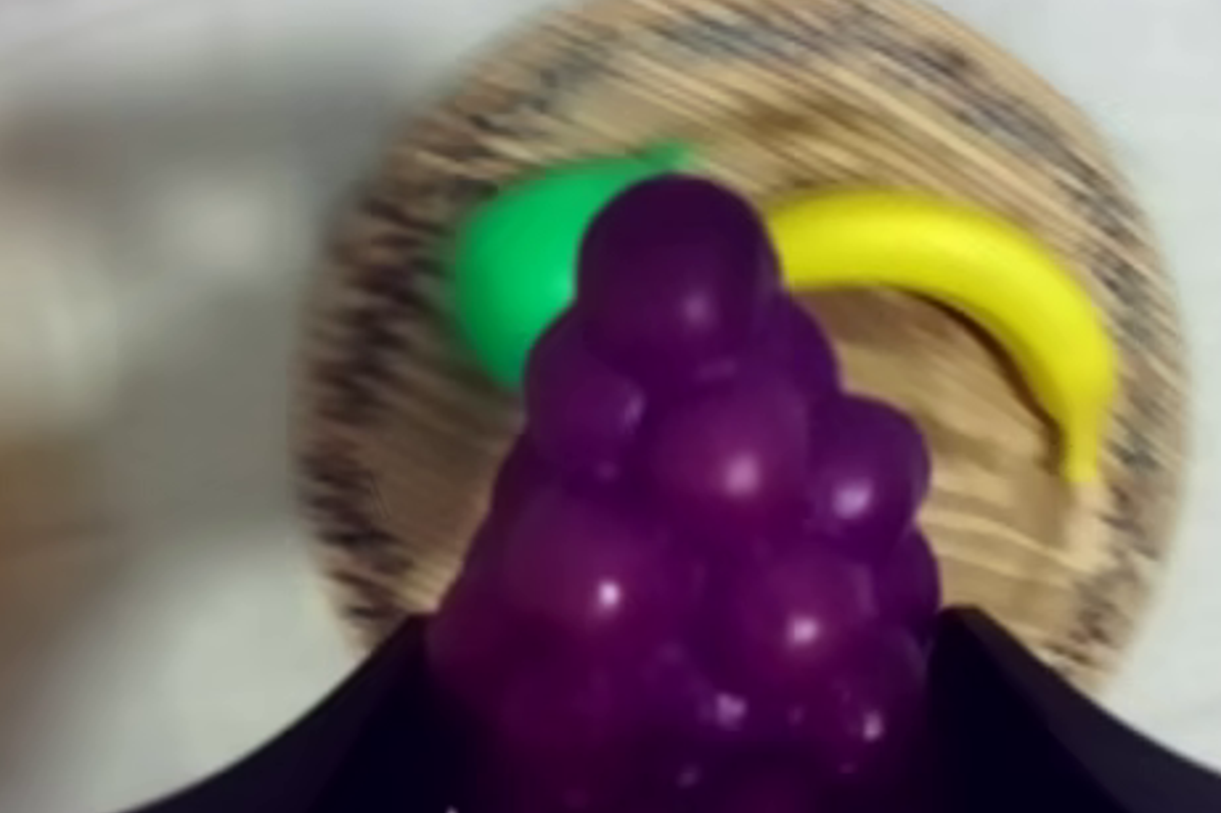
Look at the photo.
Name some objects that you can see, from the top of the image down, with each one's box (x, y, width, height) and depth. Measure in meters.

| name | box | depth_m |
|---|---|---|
| green toy fruit | [450, 143, 239, 246] | 0.274 |
| yellow banana | [768, 188, 350, 297] | 0.312 |

